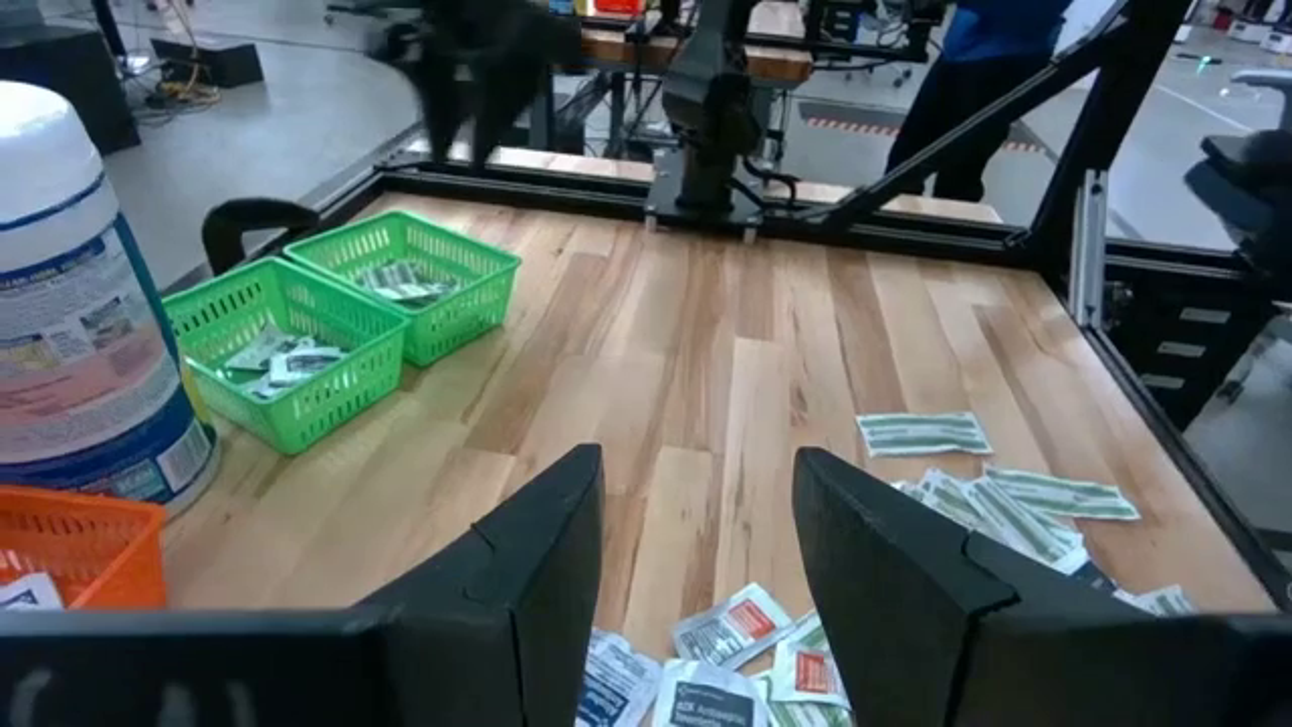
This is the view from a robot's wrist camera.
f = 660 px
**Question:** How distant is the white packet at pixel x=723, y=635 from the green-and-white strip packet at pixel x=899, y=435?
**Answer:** 21.3 cm

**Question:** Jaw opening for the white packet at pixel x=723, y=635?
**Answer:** 3.1 cm

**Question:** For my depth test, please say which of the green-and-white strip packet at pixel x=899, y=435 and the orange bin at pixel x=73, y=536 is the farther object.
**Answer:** The green-and-white strip packet

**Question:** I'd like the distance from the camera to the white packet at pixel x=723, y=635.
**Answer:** 33.2 cm

